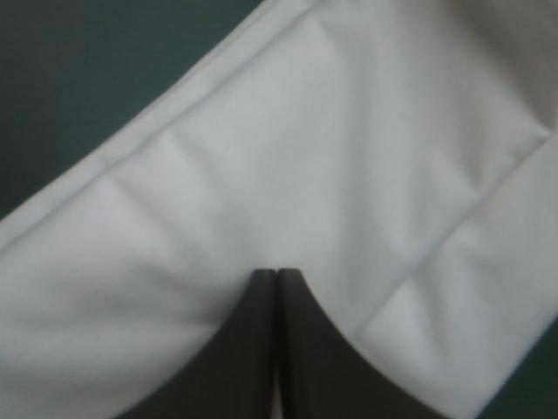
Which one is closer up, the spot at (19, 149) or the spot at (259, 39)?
The spot at (19, 149) is the nearer one.
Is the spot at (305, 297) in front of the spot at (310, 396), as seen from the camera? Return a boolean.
false
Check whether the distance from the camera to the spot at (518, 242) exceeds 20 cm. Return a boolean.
false
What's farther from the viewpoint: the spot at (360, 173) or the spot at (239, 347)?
The spot at (360, 173), it's more distant.
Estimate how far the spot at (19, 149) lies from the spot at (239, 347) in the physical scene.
Straight line: 7.5 cm.
